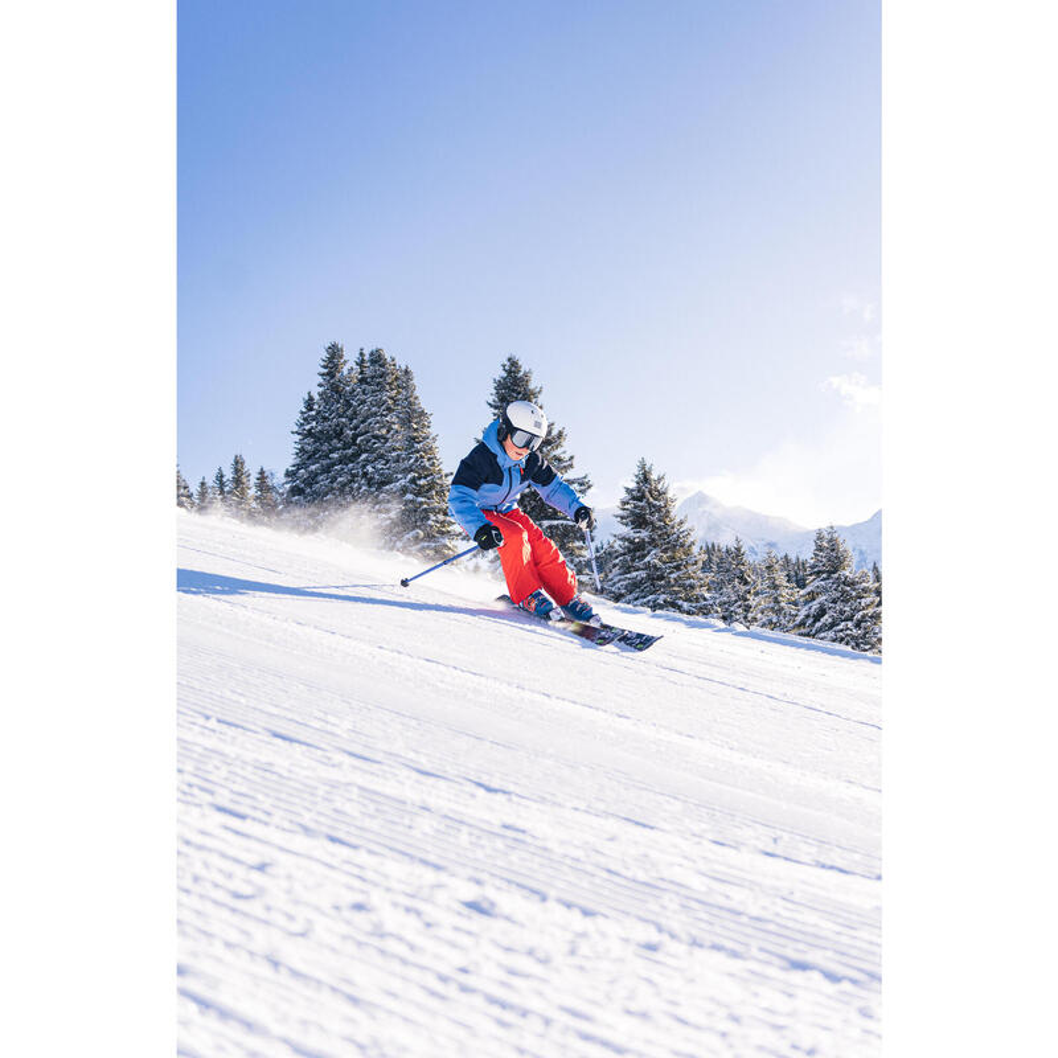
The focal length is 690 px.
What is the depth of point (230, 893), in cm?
165.9
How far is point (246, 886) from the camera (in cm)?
167.1
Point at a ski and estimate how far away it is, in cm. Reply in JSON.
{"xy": [593, 630], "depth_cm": 397.9}
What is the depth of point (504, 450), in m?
4.762
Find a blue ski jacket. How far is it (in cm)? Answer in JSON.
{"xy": [503, 483], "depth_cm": 476.6}
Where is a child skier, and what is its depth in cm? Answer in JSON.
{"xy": [512, 525], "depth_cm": 456.9}
